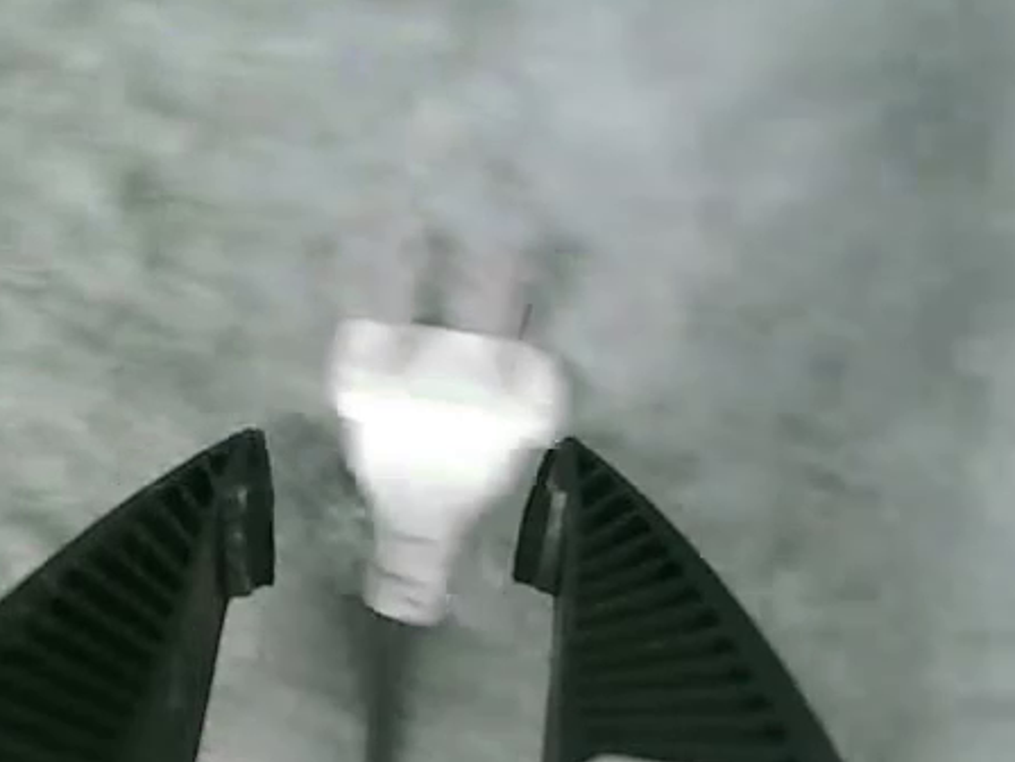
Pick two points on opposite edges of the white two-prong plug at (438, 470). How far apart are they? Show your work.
True size ≈ 3.4 cm
Opposite edges: (419, 625), (456, 330)
Apparent size = sqrt((456 - 419)^2 + (625 - 330)^2) = 297 px
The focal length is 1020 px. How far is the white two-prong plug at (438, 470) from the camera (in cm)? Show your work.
Depth = focal length * true size / apparent size = 1020 * 3.4 / 297 = 11.7 cm
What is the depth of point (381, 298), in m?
0.118
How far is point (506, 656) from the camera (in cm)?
14.1
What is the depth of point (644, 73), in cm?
10.6
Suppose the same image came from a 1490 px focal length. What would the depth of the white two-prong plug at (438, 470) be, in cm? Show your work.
Depth = focal length * true size / apparent size = 1490 * 3.4 / 297 = 17.1 cm
